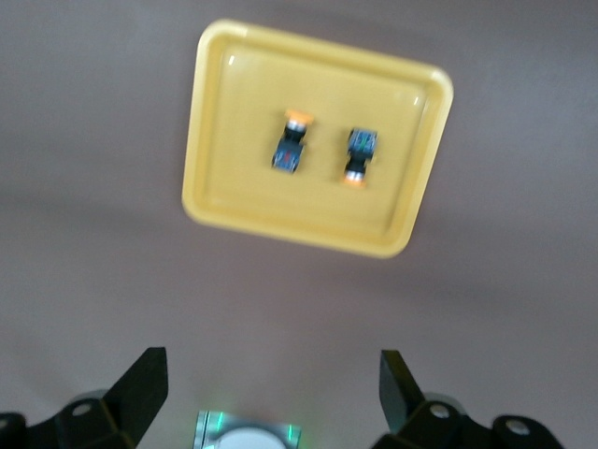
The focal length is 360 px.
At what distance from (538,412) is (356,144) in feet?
2.00

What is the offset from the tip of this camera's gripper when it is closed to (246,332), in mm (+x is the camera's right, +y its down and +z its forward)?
(-83, 122, 452)

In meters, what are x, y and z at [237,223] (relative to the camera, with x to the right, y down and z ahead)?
(-0.095, -0.004, 0.541)

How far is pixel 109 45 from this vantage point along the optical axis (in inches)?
18.95

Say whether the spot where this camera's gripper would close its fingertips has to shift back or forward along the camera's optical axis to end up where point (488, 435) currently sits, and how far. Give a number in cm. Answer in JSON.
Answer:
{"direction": "back", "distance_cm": 6.3}

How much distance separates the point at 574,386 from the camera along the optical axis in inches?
25.34

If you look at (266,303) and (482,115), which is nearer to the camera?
(482,115)

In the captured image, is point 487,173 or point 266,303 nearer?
point 487,173

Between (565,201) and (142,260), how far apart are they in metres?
0.66

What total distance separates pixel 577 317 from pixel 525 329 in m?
0.09

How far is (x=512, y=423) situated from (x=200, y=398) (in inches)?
26.29

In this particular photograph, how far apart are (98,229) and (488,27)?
0.63 m

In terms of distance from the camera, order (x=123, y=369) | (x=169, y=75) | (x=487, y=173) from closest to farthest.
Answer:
(x=169, y=75) < (x=487, y=173) < (x=123, y=369)

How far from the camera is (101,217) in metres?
0.56

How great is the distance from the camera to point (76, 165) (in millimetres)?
531

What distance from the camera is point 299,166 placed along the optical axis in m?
0.53

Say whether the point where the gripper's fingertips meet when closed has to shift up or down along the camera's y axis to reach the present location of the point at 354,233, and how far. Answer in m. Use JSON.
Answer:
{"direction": "up", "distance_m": 0.048}

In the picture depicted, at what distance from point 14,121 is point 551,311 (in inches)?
34.73

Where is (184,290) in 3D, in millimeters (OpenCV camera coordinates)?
(-192, 106, 592)

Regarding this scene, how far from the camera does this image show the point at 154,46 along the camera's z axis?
0.48m

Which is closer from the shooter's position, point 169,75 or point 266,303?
point 169,75

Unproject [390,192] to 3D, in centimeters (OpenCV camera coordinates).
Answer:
(13.2, -5.0, 54.0)

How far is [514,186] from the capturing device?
0.53 metres

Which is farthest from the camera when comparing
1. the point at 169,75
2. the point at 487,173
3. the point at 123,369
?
the point at 123,369

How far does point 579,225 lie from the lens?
0.55 m

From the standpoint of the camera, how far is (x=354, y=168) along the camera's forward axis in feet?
1.63

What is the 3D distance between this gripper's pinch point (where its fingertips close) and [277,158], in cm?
36.8
